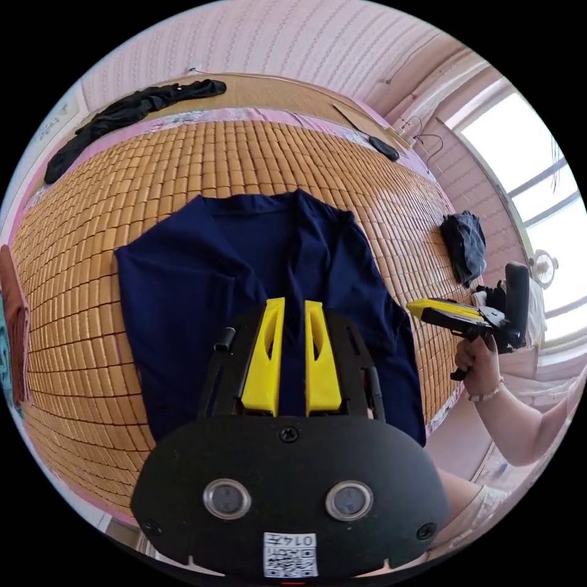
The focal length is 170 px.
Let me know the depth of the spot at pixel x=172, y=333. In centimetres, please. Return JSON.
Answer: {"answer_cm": 20.1}
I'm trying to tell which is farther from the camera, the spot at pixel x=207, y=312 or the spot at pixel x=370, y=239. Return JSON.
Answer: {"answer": "spot at pixel x=370, y=239"}
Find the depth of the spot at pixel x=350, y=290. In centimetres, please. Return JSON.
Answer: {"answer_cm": 30.5}
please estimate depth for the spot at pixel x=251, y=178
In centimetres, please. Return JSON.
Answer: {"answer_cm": 29.7}
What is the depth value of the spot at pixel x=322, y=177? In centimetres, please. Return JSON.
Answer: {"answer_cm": 36.5}
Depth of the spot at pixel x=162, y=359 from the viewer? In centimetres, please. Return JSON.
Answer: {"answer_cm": 18.9}
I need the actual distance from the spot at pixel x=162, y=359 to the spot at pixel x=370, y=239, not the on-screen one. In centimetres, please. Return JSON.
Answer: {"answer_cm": 45.7}
